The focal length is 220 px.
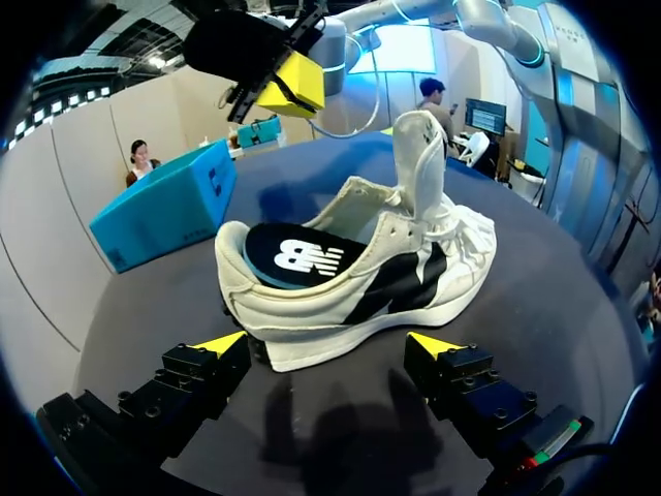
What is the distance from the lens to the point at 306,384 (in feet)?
0.52

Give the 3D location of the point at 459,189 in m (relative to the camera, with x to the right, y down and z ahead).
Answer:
(0.272, -0.133, 0.384)

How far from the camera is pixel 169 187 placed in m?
0.28

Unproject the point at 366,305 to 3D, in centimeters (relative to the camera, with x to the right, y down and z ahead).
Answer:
(2.6, 3.6, 14.6)

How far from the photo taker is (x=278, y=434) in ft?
0.41

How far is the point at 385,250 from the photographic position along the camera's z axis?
0.13 m

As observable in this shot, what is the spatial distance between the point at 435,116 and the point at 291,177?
1641 mm

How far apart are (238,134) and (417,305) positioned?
1716 millimetres

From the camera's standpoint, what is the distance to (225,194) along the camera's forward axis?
1.527 ft

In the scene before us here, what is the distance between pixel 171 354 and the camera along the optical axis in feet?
0.19

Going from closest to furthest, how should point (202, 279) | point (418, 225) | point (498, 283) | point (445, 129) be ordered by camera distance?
1. point (418, 225)
2. point (498, 283)
3. point (202, 279)
4. point (445, 129)

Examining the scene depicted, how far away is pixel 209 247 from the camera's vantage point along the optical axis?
33.9 cm

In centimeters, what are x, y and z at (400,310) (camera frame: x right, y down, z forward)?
(5.7, 4.6, 16.4)

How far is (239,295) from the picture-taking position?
12.8 cm

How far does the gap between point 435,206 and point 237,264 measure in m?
0.13

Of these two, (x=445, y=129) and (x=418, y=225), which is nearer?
(x=418, y=225)

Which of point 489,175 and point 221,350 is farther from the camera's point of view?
point 489,175

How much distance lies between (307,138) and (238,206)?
199.5 centimetres

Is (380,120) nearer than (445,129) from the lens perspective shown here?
No

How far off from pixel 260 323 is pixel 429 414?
0.482 ft

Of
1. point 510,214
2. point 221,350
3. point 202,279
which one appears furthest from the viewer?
point 510,214

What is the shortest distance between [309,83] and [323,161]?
538 mm

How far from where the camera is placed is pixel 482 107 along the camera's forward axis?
5.059 ft
